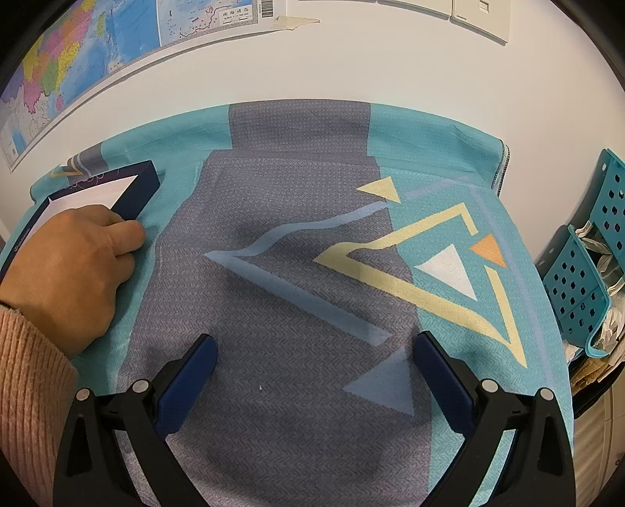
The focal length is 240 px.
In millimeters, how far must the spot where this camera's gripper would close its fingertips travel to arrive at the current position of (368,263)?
50

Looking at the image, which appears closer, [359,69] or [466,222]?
[466,222]

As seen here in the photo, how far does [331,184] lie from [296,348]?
133 mm

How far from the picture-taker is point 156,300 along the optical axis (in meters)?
0.125

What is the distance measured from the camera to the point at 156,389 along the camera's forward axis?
62mm

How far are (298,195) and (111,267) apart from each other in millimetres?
142

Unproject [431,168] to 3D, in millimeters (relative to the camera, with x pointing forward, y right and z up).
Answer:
(206, 118, 102)

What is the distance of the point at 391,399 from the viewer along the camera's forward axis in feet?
0.309

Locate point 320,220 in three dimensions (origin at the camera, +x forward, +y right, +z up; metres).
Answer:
(0.160, 0.005, 0.033)

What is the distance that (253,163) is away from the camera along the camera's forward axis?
0.199 meters

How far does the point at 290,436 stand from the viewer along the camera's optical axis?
85 millimetres

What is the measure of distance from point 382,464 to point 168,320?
0.433 feet

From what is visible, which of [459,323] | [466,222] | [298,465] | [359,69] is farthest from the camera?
[359,69]

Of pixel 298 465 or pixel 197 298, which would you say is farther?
pixel 197 298

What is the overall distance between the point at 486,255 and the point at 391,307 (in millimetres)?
92

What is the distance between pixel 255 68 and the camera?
20.0cm

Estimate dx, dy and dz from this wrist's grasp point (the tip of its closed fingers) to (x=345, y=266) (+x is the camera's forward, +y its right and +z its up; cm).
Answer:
(0.3, 1.6, 3.8)

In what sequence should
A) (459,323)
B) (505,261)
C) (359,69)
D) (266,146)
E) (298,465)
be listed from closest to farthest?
(298,465) < (459,323) < (505,261) < (359,69) < (266,146)

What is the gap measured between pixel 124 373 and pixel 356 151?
301 mm

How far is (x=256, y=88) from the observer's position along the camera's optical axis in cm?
22.1

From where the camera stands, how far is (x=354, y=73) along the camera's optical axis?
202 mm

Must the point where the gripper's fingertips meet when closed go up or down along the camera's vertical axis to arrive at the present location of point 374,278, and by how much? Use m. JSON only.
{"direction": "up", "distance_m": 0.032}

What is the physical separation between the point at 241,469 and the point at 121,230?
0.149 meters

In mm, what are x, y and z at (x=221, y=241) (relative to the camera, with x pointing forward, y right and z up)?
(151, -61, 19)

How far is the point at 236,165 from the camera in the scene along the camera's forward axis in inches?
7.81

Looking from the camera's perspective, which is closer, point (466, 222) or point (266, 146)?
point (466, 222)

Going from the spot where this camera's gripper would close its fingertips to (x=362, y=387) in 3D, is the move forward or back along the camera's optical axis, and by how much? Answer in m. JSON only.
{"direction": "back", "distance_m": 0.031}
